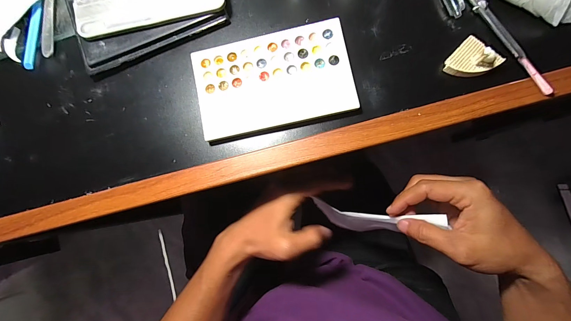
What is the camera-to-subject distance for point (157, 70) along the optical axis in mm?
276

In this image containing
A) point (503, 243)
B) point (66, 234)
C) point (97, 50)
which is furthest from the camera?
point (66, 234)

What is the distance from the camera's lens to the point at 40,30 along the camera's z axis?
11.32 inches

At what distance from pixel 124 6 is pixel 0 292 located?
1.468 m

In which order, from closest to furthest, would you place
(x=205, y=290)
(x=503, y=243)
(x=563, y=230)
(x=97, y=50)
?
(x=503, y=243) → (x=97, y=50) → (x=205, y=290) → (x=563, y=230)

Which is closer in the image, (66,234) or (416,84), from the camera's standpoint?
(416,84)

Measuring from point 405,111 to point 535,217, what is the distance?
1179mm

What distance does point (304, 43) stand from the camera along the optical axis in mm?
258

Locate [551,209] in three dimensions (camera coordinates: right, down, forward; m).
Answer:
(0.983, 0.181, 0.972)

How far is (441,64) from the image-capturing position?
254 millimetres

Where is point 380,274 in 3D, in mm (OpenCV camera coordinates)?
(141, 171, 393)

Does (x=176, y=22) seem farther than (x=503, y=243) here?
Yes

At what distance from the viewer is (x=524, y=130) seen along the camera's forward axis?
966 mm

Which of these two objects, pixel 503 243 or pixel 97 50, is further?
pixel 97 50

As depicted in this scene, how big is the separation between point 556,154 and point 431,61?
1042 mm

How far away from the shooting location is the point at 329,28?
257mm

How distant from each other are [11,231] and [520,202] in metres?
1.443

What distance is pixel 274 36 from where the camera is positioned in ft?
0.862

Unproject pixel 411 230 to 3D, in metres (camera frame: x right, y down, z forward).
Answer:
(0.133, 0.074, 0.277)

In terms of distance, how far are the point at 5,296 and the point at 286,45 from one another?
5.060ft

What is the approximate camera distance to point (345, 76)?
252 millimetres

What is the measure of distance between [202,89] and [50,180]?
0.194 m

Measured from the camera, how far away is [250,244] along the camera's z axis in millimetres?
300
